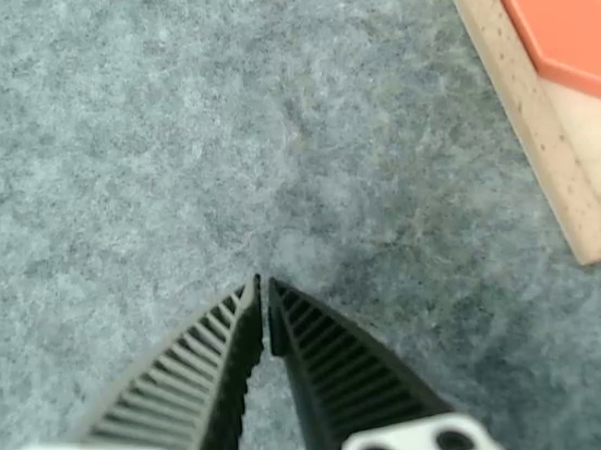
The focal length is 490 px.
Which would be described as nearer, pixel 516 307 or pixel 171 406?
pixel 171 406

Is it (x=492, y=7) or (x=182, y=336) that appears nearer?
(x=182, y=336)

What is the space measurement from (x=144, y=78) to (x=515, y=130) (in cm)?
11.1

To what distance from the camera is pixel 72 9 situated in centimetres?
16.0

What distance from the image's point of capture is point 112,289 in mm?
143

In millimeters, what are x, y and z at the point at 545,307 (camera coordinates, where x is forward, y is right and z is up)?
(130, 64, -22)

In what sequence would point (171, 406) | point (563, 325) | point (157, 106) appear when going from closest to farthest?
1. point (171, 406)
2. point (563, 325)
3. point (157, 106)

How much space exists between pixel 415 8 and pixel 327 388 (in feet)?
0.37

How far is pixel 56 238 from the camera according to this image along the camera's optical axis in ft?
0.48

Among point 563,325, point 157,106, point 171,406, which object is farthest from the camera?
point 157,106

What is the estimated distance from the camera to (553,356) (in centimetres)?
12.8

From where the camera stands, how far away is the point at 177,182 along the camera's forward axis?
0.480ft

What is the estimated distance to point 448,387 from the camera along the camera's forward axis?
0.423 feet

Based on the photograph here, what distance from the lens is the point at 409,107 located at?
142 mm

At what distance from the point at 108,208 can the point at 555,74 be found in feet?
0.44

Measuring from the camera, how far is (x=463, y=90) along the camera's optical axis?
141 millimetres

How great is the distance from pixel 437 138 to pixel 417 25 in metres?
0.04

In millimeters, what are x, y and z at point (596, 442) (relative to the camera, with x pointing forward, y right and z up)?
(123, 73, -54)

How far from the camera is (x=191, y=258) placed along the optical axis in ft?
0.47

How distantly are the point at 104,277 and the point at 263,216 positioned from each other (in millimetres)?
49

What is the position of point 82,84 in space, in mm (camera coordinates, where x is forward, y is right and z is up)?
(155, -68, 44)

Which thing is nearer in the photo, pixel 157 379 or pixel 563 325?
pixel 157 379

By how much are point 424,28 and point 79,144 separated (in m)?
0.11
